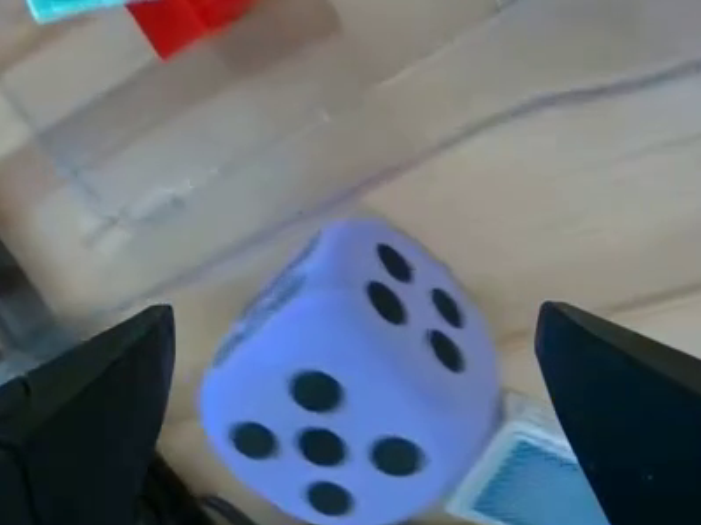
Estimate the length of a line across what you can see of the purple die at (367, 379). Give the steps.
Physical span ≈ 10.8 cm
Endpoints: (258, 493), (459, 285)
Span in pixels = √((459 - 258)² + (493 - 285)²) = 289 px
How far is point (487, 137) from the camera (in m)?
0.206
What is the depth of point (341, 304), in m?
0.171
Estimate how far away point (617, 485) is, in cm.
8.3
